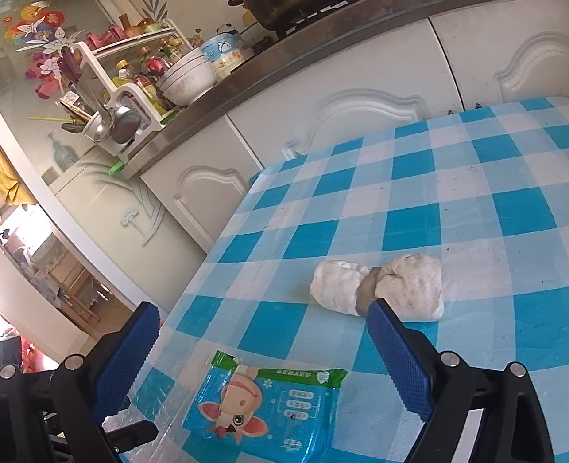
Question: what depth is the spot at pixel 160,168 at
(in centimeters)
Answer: 67.9 cm

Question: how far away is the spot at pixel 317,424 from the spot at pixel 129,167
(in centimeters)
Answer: 79.1 cm

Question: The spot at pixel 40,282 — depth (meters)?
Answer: 1.782 m

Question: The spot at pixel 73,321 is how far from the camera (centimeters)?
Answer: 201.9 cm

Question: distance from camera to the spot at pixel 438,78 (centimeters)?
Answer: 32.2 cm

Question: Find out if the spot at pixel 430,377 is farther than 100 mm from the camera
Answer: nope

